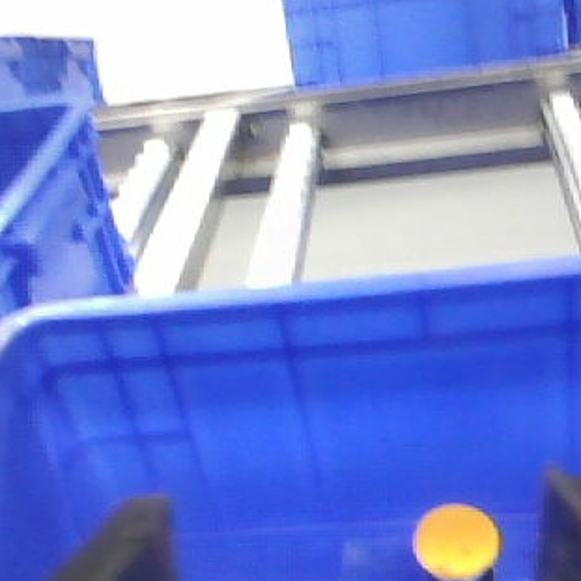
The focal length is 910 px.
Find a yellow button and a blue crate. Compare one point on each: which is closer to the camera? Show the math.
Yellow button: pixel (456, 542), depth ≈ 40.6 cm
Blue crate: pixel (464, 15), depth ≈ 131.1 cm
Compare the depths: 40.6 < 131.1
Closer to the camera: yellow button
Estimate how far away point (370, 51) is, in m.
1.340
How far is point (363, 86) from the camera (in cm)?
103.9
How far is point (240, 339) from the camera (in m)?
0.452
